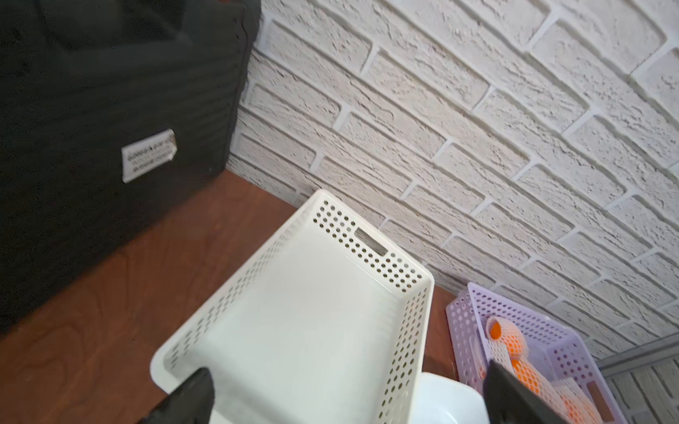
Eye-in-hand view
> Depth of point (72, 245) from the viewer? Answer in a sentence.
The depth is 274 mm.
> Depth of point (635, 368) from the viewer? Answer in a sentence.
The depth is 636 mm.
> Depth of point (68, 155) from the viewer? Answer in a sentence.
The depth is 215 mm.
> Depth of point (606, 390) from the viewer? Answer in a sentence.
The depth is 506 mm.
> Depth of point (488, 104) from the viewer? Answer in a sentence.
The depth is 411 mm.
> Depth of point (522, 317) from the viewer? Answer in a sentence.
The depth is 567 mm.
